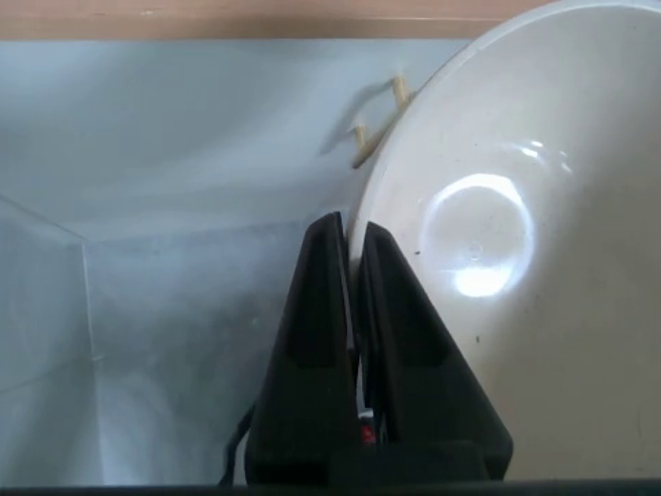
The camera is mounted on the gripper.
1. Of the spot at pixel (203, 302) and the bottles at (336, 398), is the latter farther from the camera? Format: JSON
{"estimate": null}
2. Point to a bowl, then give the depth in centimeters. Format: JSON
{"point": [565, 219], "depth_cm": 19}
